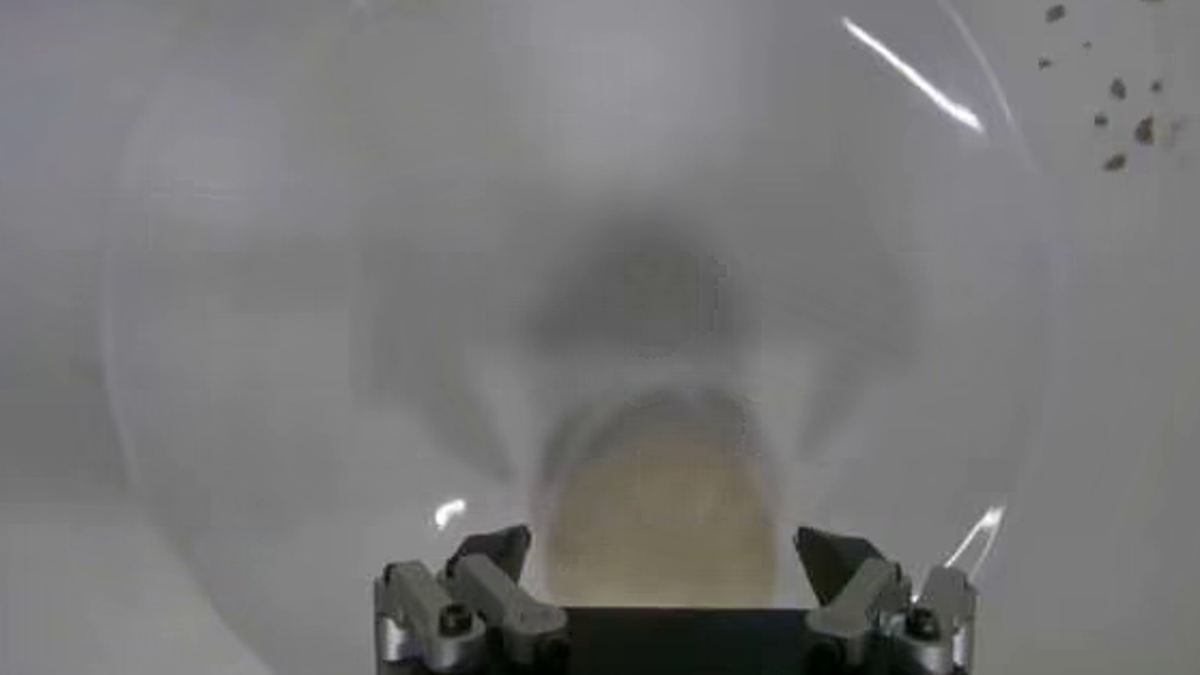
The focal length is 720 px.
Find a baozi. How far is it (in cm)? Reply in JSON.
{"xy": [656, 504], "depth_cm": 26.2}
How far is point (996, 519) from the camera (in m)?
0.278
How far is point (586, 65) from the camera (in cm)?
25.3
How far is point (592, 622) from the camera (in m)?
0.163
